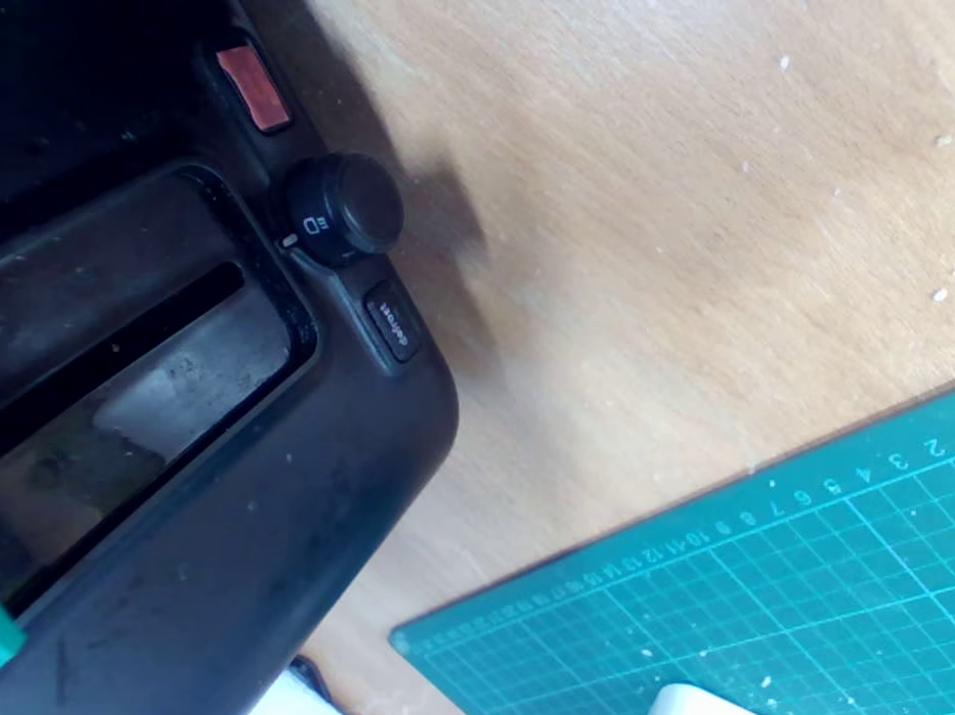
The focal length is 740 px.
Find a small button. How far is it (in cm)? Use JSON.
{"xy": [388, 305], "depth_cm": 30.0}
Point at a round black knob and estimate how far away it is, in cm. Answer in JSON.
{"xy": [342, 192], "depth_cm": 25.9}
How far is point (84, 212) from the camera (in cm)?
21.2
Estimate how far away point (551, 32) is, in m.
0.27
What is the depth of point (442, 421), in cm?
32.6
